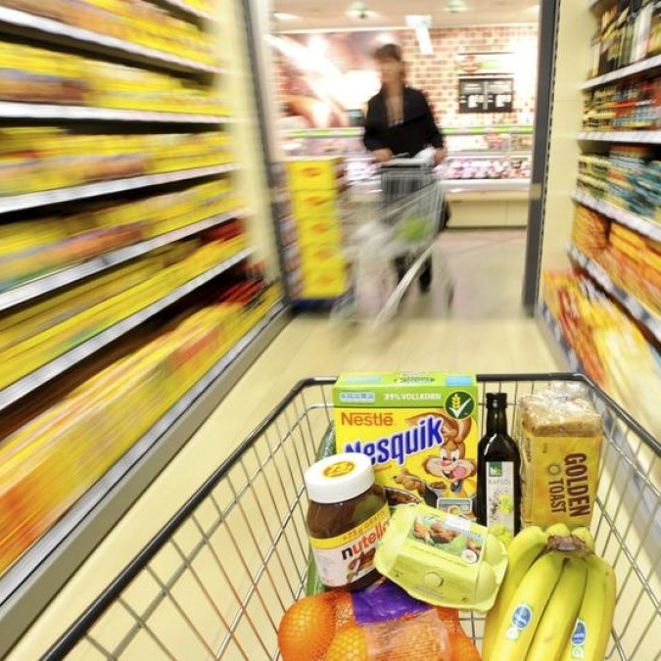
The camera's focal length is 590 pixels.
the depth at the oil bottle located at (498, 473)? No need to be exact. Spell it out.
ninety-four centimetres
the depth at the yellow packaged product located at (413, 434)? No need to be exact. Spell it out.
ninety-three centimetres
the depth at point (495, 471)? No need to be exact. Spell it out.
ninety-four centimetres
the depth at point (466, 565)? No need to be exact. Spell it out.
eighty centimetres
